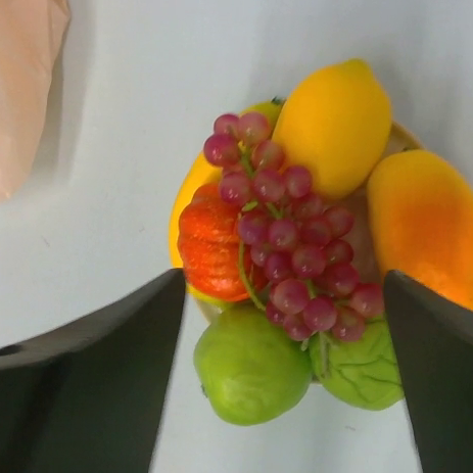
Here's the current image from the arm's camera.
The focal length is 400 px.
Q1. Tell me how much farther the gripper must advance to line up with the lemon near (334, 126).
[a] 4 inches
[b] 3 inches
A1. a

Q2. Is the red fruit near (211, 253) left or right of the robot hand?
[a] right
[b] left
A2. b

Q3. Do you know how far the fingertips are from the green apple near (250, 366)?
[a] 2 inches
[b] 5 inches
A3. b

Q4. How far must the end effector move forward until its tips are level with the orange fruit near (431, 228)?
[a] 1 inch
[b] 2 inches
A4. b

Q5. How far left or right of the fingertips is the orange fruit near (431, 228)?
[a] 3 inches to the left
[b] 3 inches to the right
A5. b

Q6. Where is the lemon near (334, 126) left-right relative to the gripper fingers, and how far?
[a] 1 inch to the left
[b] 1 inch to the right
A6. b

